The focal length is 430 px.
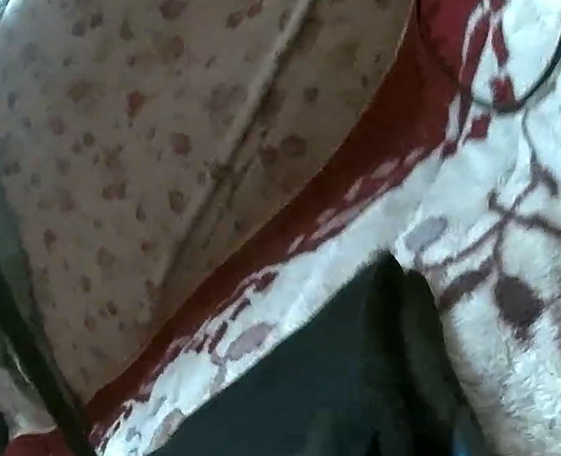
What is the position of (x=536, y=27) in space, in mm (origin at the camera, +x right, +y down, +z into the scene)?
(108, -100, 155)

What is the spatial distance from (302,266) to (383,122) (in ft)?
0.466

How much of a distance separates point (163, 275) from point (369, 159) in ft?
0.925

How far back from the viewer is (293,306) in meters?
0.259

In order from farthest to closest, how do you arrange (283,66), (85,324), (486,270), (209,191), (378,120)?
(85,324) → (209,191) → (283,66) → (378,120) → (486,270)

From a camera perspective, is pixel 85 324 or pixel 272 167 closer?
pixel 272 167

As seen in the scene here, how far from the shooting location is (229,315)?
342 mm

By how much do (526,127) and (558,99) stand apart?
0.110ft

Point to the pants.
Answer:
(341,375)

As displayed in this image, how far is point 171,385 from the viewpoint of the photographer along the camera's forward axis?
34.4cm

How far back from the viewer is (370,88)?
1.179 feet

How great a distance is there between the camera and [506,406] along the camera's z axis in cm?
11.4

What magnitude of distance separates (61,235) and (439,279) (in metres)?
0.567

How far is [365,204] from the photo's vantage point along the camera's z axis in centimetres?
28.4

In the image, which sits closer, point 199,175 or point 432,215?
point 432,215

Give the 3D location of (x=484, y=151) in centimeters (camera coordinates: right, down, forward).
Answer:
(11.0, -4.6, 21.4)

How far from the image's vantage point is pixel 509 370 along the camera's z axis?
0.121 metres

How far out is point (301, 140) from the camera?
0.396 meters
